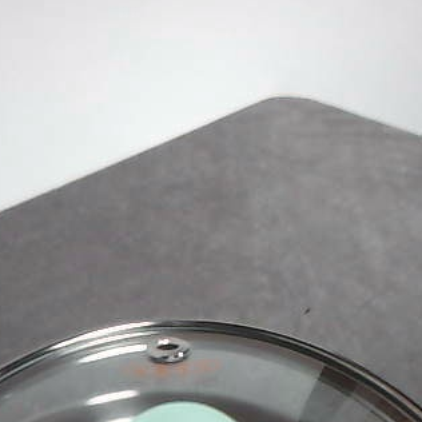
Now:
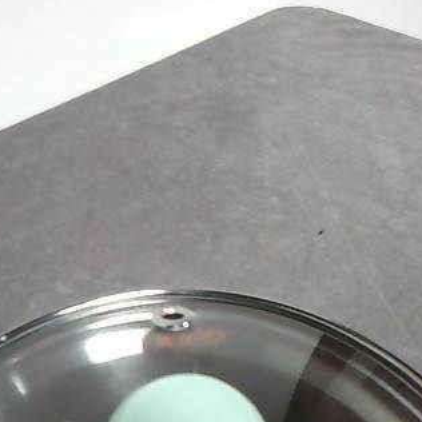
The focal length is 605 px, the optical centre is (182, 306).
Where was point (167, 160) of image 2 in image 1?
[163, 240]
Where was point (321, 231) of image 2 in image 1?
[307, 309]
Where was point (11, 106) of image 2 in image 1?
[18, 186]
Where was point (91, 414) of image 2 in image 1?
out of view
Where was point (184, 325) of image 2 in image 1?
moved
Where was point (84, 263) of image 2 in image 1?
hidden
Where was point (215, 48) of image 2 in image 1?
[210, 135]
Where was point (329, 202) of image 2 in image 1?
[315, 282]
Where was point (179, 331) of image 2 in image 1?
moved
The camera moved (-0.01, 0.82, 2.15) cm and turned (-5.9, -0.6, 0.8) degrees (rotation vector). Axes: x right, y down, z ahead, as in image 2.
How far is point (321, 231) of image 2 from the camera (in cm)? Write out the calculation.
Match in image 1: (307, 309)
Lens distortion: small
Without the rotation = (307, 309) rotated by (5.9, 0.6, -0.8) degrees = (314, 245)
Disparity in y = 245 - 231 = 14 px
Pixels from centre = 245 - 306 = -61 px
Depth = (focal length * move down - pixels from centre * move ahead) / disparity = (605 * 0.82 - (-61) * 2.15) / 14 = (496.1 - (-131.15)) / 14 = 627.25 / 14 = 44.8 cm
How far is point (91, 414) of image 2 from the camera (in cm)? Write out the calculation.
Match in image 1: out of view, so can't triangulate
Depth by eye ~ 18.5 cm
